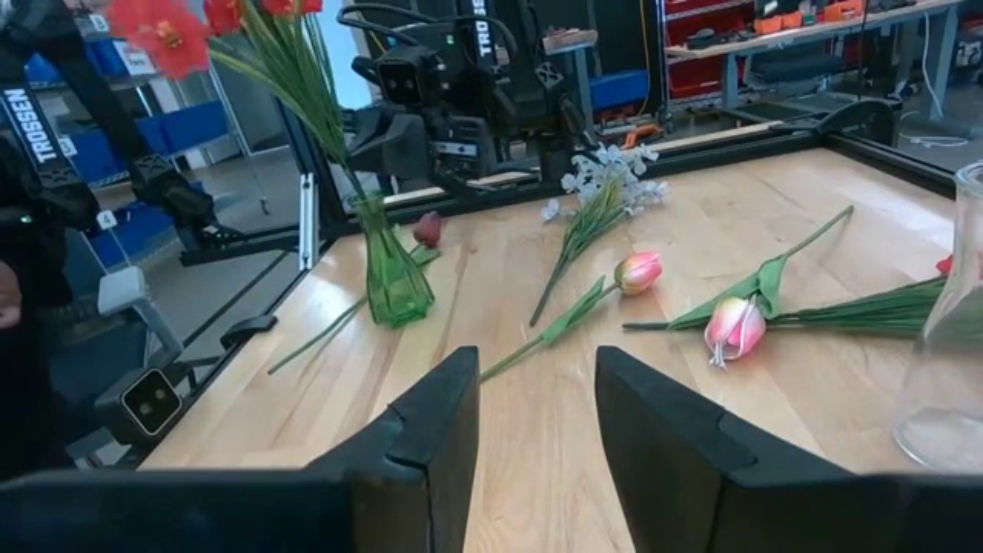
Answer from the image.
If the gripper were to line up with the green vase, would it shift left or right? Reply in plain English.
Left.
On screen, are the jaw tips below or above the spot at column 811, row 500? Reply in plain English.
In the image, the jaw tips are above the spot at column 811, row 500.
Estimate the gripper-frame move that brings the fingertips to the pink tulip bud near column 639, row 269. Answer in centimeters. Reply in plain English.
You'd move 11.6 centimeters to the right, 8.9 centimeters down and 31.1 centimeters forward.
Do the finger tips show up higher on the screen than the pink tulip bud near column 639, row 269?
No.
